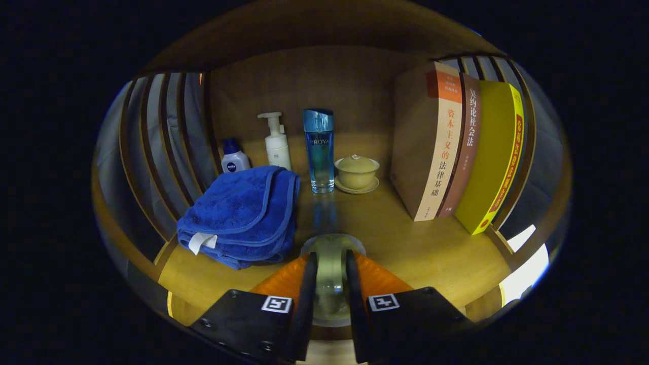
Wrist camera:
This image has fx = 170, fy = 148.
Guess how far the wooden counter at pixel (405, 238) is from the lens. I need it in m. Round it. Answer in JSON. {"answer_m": 0.21}
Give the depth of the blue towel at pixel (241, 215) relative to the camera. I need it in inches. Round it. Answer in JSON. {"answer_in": 7}
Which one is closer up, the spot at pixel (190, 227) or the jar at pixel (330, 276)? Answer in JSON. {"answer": "jar at pixel (330, 276)"}
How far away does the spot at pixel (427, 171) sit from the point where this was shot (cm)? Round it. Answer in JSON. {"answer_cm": 20}
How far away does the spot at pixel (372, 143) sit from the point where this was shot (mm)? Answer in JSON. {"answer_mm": 343}
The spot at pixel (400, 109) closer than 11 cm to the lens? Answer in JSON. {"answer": false}
